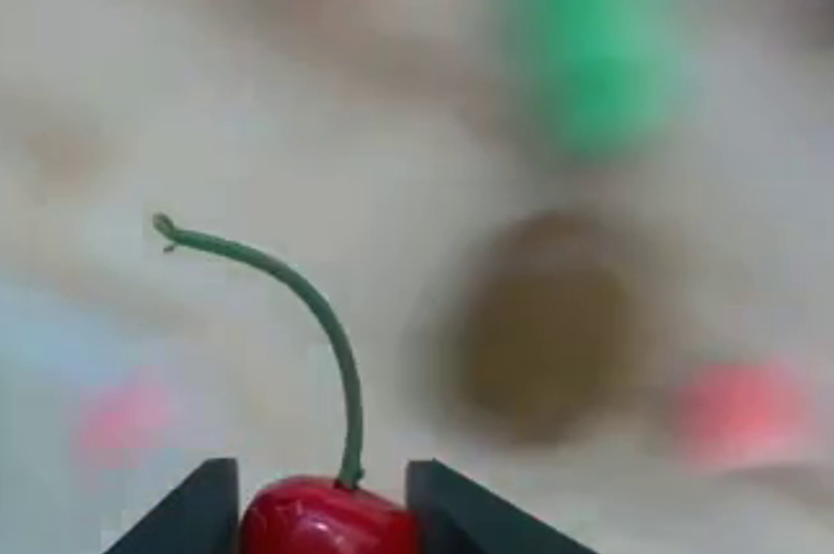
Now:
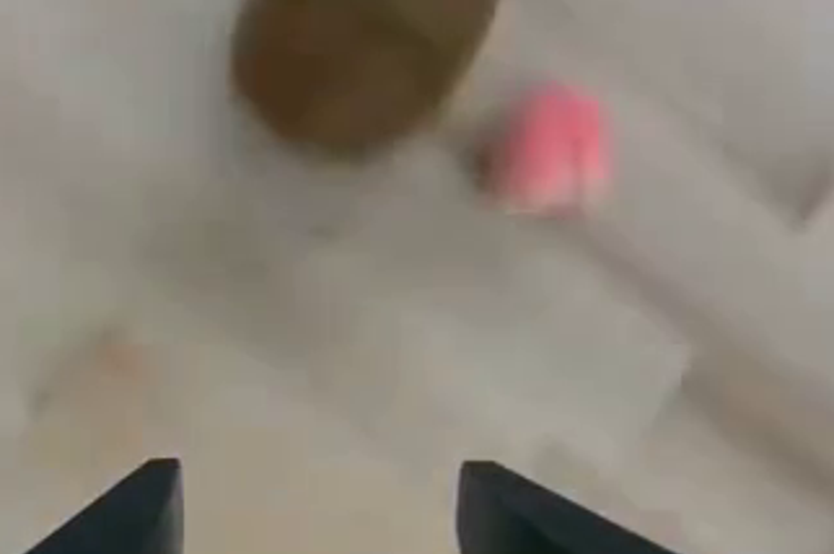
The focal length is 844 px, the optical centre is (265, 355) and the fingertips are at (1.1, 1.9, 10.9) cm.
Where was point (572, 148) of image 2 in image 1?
[760, 408]
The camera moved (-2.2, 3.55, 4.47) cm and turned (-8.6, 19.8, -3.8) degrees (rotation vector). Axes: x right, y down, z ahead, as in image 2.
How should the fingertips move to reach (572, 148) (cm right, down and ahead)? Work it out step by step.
Same point in image 1: (760, 408)
Lens distortion: small
Corrected for the turn = (760, 408) rotated by (8.6, -19.8, 3.8) degrees = (423, 301)
Shift in y = 301 − 148 = 153 px
Pixels from centre = 301 − 355 = -54 px
Depth = (focal length × move down − pixels from centre × move ahead) ÷ shift = (844 × 3.55 − (-54) × 4.47) ÷ 153 = (2996.2 − (-241.38)) ÷ 153 = 3237.58 ÷ 153 = 21.2 cm
Right of the camera = (x − centre x) × depth ÷ focal length = (572 − 265) × 21.2 ÷ 844 = 7.7 cm
Down from the camera = (y − centre y) × depth ÷ focal length = (148 − 355) × 21.2 ÷ 844 = -5.2 cm
Offset = (right, down, depth) − fingertips = (7.7, -5.2, 21.2) − (1.1, 1.9, 10.9) = (6.6, -7.1, 10.3) cm
Between the fingers? no
